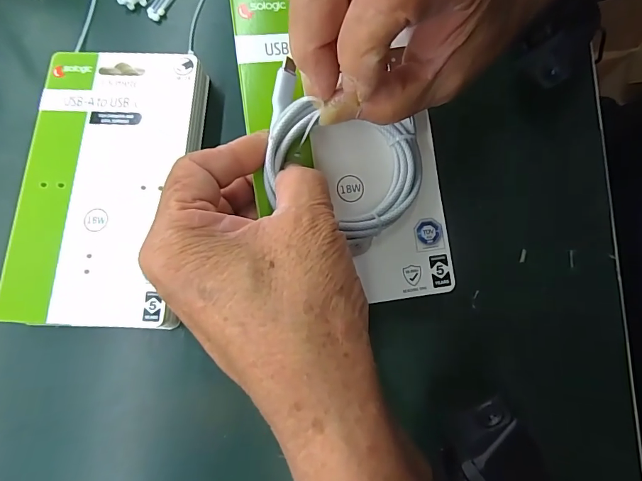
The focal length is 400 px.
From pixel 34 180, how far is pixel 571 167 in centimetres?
35.1

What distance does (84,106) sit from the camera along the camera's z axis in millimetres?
269

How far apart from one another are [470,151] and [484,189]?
3.0 centimetres

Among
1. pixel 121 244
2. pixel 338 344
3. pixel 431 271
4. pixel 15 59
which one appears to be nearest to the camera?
pixel 338 344

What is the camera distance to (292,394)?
136 mm

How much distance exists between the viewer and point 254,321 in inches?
5.57

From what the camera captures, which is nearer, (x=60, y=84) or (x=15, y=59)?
(x=60, y=84)

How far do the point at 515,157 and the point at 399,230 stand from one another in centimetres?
12.7

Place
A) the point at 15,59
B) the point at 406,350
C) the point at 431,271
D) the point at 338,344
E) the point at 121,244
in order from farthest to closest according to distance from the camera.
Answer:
the point at 15,59, the point at 406,350, the point at 121,244, the point at 431,271, the point at 338,344

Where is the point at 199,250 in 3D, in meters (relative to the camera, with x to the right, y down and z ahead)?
(-0.045, 0.004, 0.153)

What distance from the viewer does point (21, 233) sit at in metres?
0.252

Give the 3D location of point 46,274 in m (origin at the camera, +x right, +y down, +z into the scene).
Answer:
(-0.162, 0.020, 0.248)

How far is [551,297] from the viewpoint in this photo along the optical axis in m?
0.252

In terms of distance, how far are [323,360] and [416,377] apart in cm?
15.4

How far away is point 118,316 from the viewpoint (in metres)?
0.241

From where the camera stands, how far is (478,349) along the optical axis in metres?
0.268

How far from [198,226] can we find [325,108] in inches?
2.89

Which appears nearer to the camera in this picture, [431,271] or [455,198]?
[431,271]

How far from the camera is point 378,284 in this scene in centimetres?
21.5

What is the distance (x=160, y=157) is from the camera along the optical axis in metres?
0.261

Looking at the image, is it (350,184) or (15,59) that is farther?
(15,59)

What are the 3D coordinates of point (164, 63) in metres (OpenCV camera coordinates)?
(-0.105, -0.119, 0.274)

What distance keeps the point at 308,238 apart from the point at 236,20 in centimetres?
13.9
